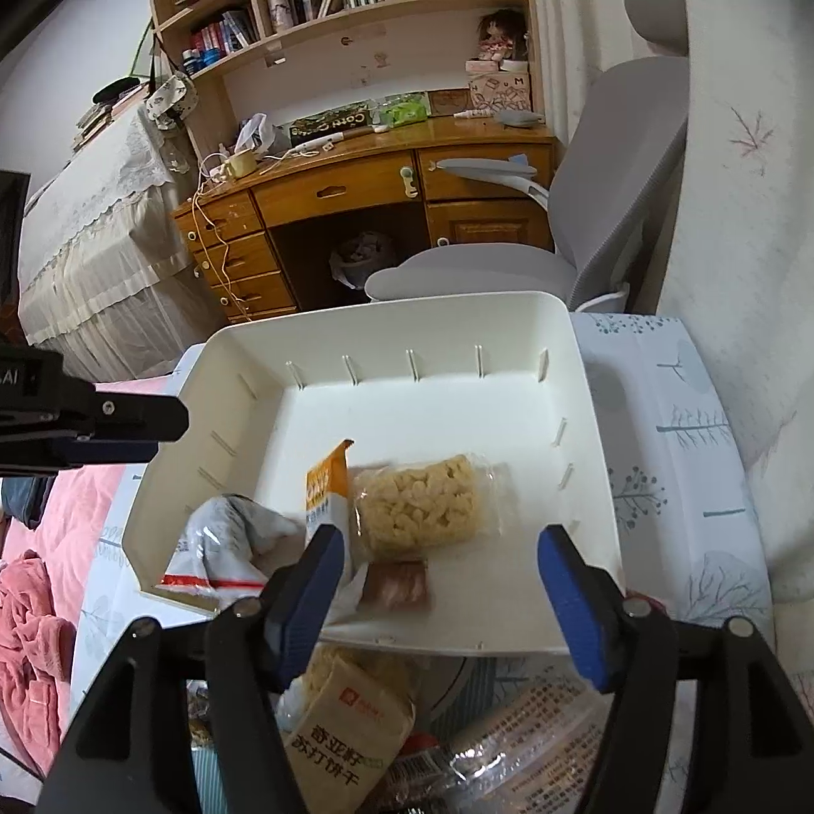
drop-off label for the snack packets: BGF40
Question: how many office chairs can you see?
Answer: there is one office chair.

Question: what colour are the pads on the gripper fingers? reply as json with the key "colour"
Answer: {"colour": "blue"}

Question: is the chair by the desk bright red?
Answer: no, it's grey

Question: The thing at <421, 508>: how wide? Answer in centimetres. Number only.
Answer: 6.1

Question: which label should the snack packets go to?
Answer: BGF40

